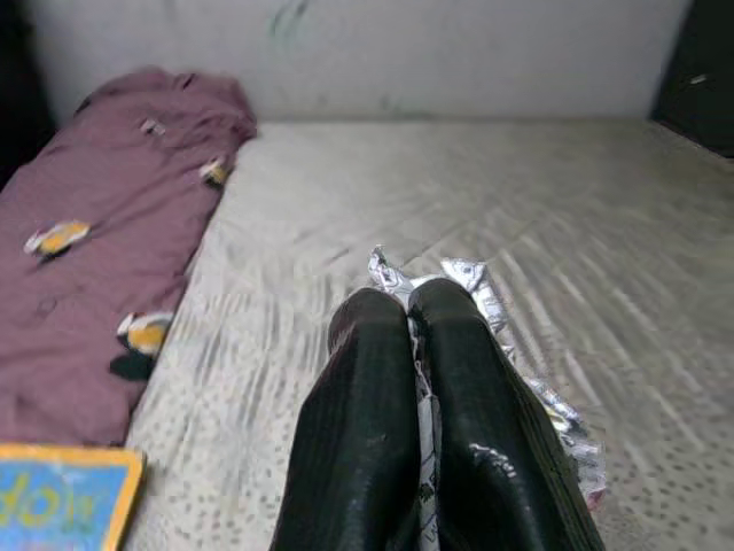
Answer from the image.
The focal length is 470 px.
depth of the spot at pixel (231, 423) roughly 0.519 metres
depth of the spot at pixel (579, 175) roughly 1.091 metres
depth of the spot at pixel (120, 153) roughly 1.019 metres
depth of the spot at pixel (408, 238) roughly 0.843 metres
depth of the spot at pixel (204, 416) roughly 0.526 metres
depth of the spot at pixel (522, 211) roughly 0.934 metres
